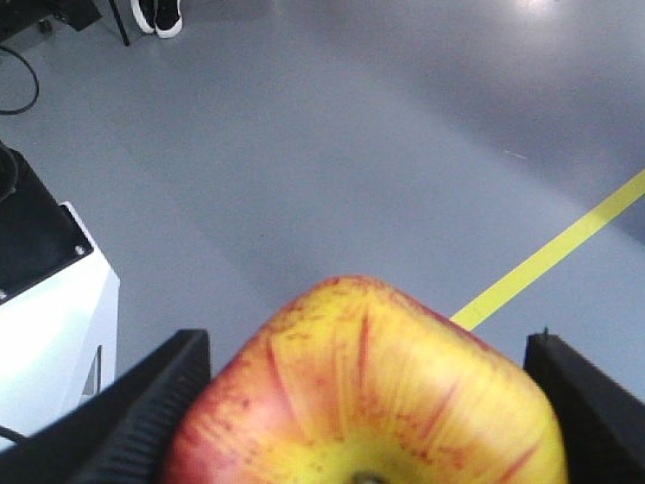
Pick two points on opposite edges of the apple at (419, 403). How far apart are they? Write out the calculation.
Actual span ~ 5.6 cm
Opposite edges: (194, 403), (548, 403)
Apparent span = 548 - 194 = 354 px
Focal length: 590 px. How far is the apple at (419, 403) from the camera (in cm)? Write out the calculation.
Distance from the camera = focal length * actual span / apparent span = 590 * 5.6 / 354 = 9.3 cm
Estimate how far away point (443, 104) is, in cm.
189.5
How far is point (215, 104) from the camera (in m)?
2.012
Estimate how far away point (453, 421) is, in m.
0.087
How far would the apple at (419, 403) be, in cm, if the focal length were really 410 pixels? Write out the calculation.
Distance from the camera = focal length * actual span / apparent span = 410 * 5.6 / 354 = 6.5 cm
